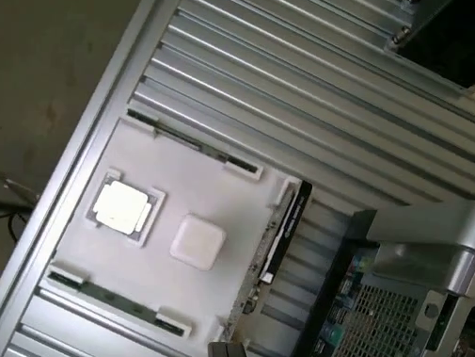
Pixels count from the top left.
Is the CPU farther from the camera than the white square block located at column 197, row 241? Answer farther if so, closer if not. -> farther
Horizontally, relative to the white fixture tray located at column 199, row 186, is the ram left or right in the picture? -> right
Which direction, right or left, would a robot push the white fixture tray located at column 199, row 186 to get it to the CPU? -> left
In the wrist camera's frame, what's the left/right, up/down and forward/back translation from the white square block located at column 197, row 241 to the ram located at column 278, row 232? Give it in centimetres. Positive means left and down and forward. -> (-6.6, -0.2, +7.3)
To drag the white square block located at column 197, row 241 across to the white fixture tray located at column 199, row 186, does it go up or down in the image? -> up
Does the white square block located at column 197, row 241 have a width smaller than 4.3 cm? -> yes
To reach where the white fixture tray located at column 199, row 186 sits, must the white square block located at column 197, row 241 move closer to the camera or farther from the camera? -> farther
